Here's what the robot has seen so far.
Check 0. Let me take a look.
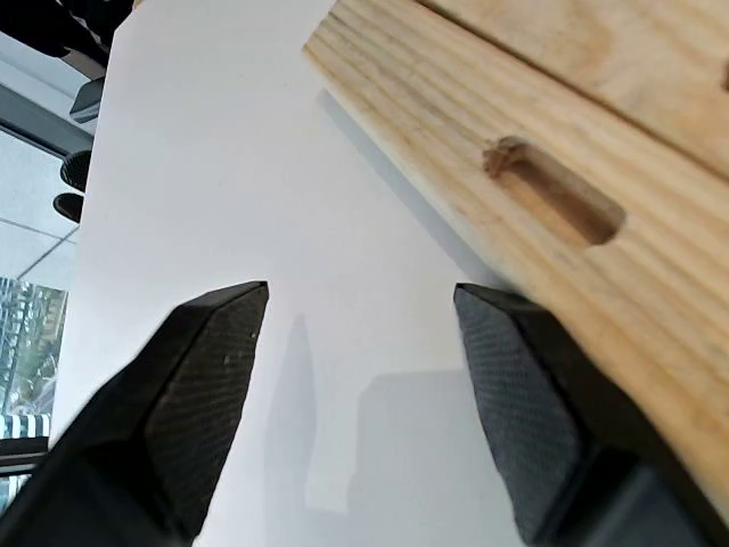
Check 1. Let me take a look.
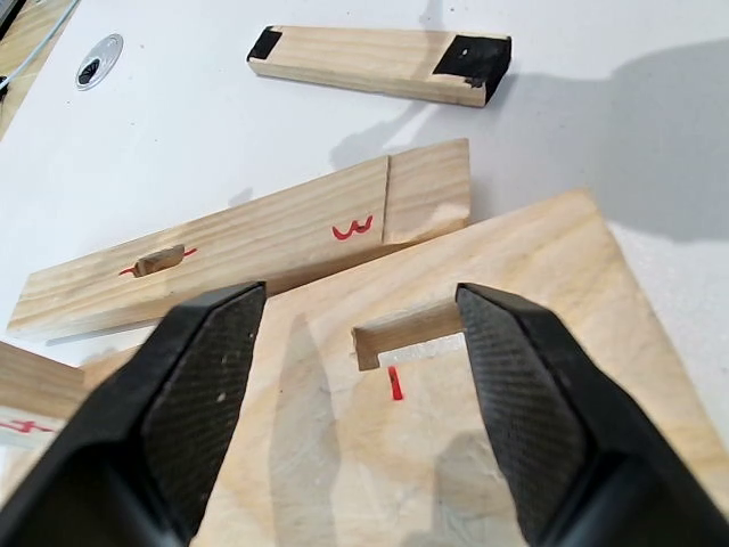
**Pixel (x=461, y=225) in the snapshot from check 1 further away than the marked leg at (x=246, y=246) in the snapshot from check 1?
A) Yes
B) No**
B) No

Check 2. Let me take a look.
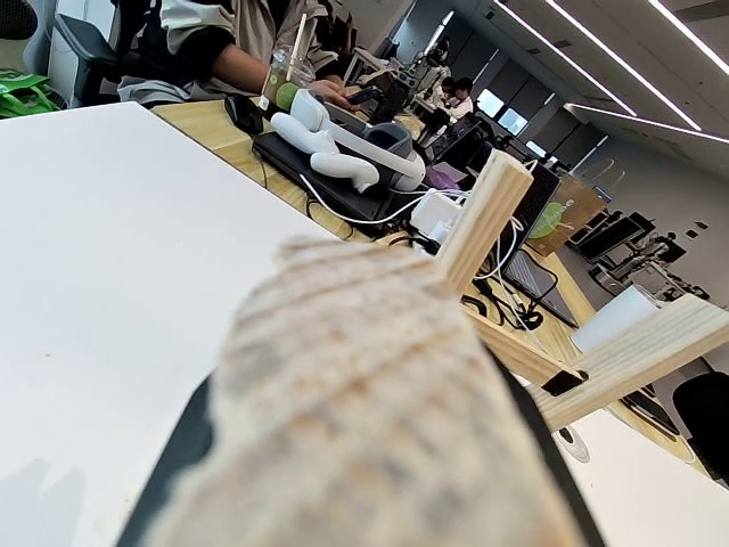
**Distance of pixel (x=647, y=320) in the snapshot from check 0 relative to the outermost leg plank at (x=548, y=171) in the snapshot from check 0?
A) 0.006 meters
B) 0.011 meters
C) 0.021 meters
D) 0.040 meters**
D) 0.040 meters

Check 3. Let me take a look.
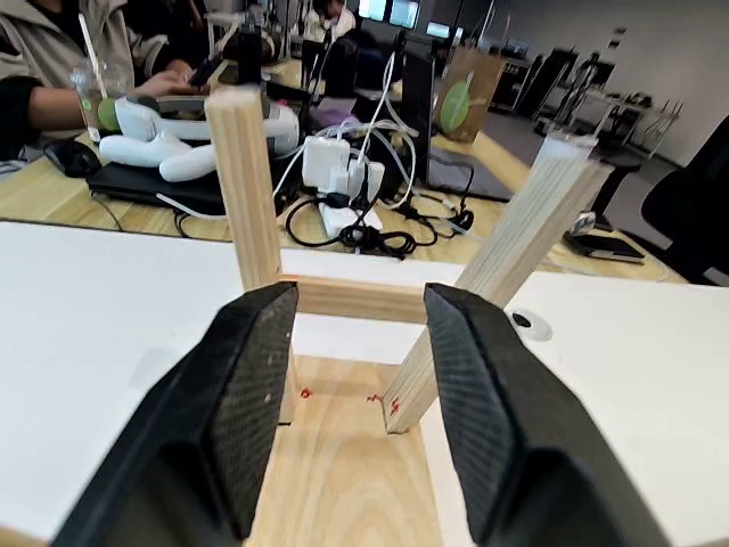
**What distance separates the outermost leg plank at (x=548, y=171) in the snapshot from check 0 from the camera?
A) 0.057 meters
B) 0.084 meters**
B) 0.084 meters

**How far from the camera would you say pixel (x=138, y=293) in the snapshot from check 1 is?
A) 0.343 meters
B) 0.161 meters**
B) 0.161 meters

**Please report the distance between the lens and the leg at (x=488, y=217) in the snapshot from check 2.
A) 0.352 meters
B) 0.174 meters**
B) 0.174 meters

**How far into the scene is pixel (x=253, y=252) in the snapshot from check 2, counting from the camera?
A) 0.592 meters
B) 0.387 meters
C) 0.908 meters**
B) 0.387 meters

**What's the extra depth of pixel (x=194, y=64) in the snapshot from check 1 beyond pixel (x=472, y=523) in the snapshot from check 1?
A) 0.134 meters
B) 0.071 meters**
A) 0.134 meters

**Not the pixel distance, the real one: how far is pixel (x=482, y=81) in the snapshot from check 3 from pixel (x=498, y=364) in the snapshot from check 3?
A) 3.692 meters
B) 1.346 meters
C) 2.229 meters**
B) 1.346 meters

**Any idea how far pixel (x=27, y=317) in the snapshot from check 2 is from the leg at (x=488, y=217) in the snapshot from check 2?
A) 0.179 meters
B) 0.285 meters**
B) 0.285 meters

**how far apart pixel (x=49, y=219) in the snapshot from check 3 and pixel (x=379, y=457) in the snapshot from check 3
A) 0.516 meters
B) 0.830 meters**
A) 0.516 meters

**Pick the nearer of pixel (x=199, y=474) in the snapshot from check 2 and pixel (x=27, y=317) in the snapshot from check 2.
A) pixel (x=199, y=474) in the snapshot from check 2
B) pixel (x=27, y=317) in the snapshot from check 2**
A) pixel (x=199, y=474) in the snapshot from check 2

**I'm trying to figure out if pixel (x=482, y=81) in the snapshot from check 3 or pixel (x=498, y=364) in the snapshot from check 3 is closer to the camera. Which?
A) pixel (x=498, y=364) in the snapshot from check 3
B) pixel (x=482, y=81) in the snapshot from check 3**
A) pixel (x=498, y=364) in the snapshot from check 3

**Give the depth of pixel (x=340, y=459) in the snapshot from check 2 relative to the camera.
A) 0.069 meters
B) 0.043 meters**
A) 0.069 meters

